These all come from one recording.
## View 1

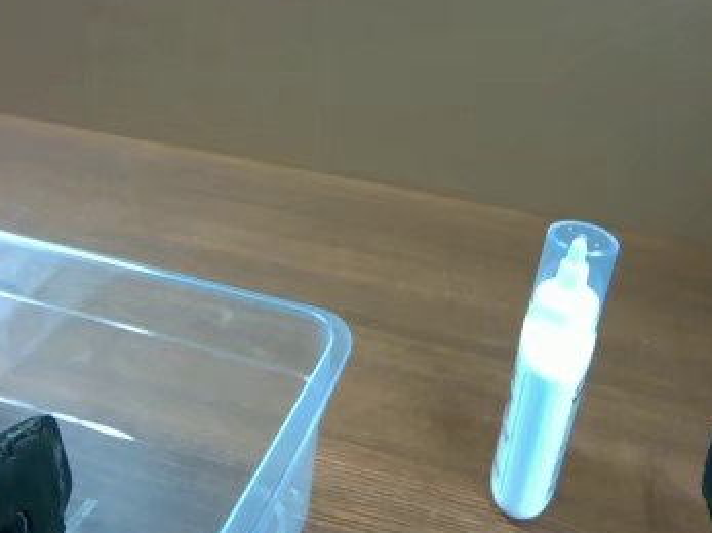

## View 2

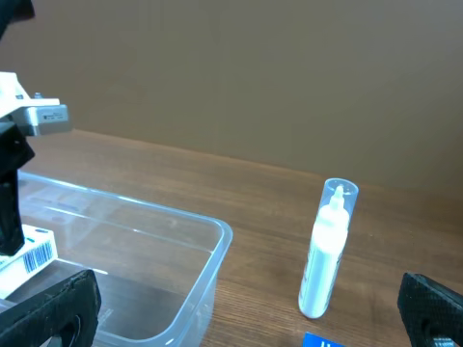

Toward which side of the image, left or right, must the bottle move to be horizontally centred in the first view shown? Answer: left
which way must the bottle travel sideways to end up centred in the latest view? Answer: left
